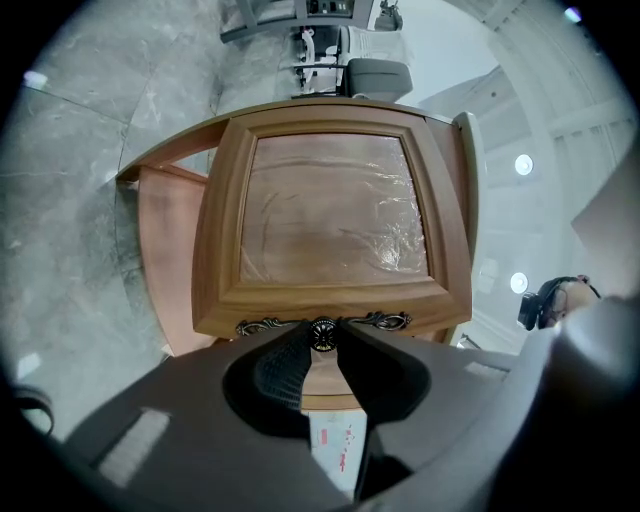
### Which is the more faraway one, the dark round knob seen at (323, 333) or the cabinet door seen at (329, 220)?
The cabinet door is further away.

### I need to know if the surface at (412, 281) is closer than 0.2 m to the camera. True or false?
True

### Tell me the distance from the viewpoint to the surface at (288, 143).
14.1 cm from the camera.

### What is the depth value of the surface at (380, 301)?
Somewhere near 11.9 cm.

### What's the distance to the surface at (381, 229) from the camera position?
Roughly 13.0 cm.

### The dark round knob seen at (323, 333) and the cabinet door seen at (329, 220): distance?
About 9.2 cm, straight-line.

